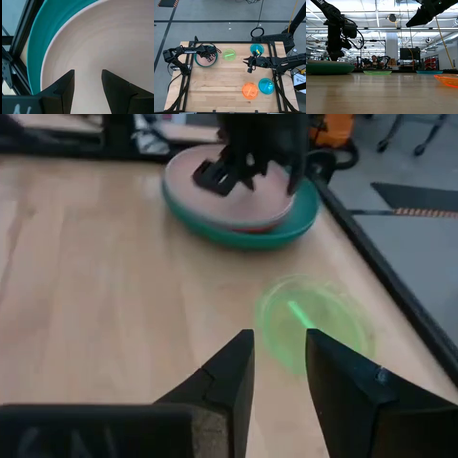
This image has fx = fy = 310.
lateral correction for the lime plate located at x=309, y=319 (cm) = right 7
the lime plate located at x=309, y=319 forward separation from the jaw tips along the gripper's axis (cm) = 26
